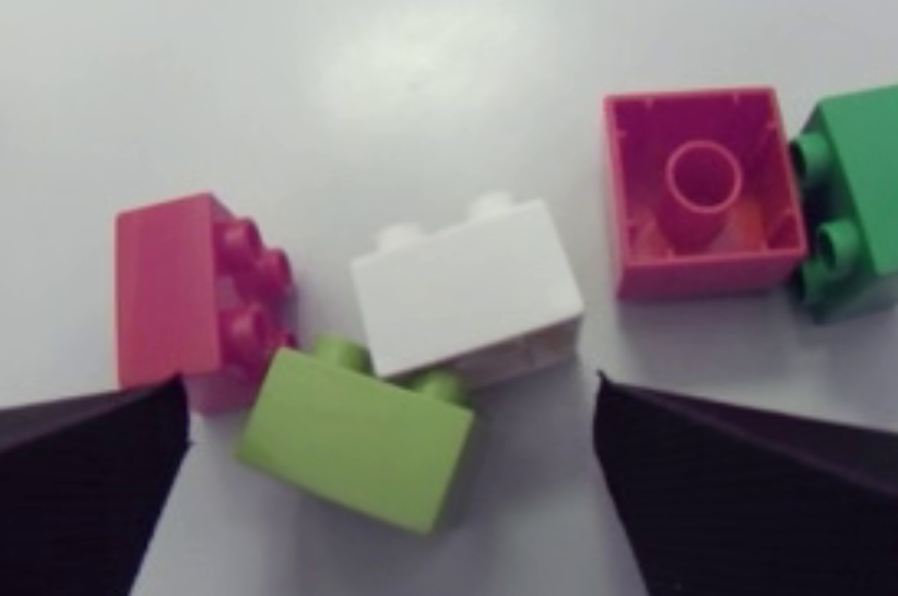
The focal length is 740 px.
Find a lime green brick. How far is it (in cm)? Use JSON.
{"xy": [355, 433], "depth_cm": 10.3}
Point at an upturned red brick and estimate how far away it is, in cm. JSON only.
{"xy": [699, 191], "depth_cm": 12.4}
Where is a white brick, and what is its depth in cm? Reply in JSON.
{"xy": [470, 293], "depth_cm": 10.8}
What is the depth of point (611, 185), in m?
0.122
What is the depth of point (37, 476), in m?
0.063
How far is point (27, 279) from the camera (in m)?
0.162
